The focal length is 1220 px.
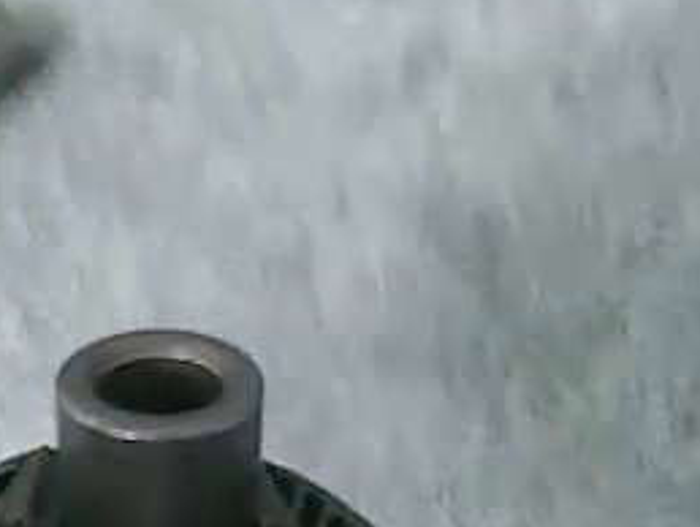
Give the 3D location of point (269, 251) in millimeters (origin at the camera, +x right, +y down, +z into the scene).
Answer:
(-15, -2, 234)

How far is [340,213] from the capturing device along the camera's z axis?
23.6 centimetres

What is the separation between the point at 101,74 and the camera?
24.5 centimetres

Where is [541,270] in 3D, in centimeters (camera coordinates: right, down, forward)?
(3.5, 0.1, 23.1)

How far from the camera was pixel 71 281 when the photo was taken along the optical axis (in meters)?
0.235

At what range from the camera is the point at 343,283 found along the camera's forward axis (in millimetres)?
232

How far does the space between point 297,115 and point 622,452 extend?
0.088m

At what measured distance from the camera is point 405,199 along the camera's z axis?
0.773ft

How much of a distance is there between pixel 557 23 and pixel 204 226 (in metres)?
0.079

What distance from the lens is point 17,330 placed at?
0.233 metres

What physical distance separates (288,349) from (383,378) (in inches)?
0.73

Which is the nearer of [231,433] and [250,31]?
[231,433]

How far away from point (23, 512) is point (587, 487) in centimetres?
13.1

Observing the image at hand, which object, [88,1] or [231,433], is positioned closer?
[231,433]

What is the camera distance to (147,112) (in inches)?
9.55

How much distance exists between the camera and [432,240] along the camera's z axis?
23.3 centimetres

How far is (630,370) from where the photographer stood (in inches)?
8.89

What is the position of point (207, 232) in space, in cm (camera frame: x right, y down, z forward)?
(-2.8, -0.6, 23.6)

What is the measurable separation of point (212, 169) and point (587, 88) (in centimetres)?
7.3

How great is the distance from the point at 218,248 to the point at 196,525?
0.415 feet
